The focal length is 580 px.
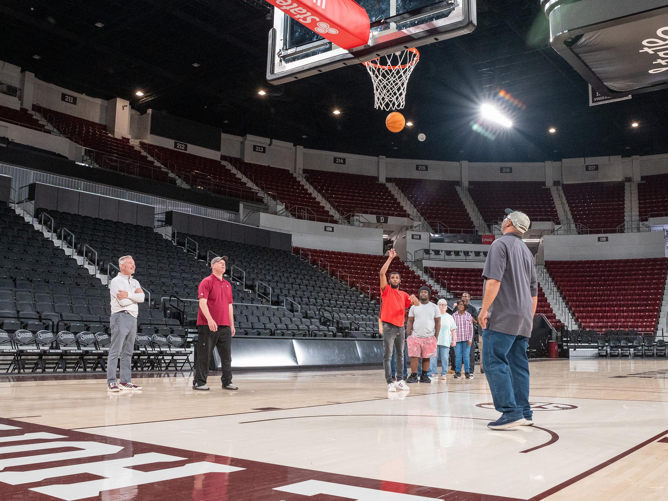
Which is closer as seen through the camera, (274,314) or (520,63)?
(274,314)

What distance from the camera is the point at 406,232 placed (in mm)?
28620

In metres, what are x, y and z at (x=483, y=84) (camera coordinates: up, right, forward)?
(6.26, 5.64, 21.64)

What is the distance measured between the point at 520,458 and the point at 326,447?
1.02m

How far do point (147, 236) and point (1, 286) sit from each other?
7636 millimetres

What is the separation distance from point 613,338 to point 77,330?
60.3 ft

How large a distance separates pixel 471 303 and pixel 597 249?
1063cm

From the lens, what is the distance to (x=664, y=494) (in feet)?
7.13

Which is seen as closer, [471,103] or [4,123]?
[4,123]

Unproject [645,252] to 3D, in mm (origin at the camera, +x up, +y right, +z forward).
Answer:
(-89, 15030, 27624)

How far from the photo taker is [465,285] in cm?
2614

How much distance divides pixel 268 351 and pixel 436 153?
72.5ft

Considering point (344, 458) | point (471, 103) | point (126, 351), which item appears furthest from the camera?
point (471, 103)

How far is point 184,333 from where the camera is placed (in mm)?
12112

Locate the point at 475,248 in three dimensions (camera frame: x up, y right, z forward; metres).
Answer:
(0.11, 7.03, 28.49)

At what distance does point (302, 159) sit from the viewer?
3071cm

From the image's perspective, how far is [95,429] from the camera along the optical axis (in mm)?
3684

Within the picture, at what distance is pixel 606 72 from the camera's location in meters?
4.37

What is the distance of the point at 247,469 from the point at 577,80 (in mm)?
21670

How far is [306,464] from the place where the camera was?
8.87 ft

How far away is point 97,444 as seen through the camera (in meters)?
3.12

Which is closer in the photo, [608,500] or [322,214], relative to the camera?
[608,500]

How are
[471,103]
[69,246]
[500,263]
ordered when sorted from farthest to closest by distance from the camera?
[471,103] > [69,246] > [500,263]
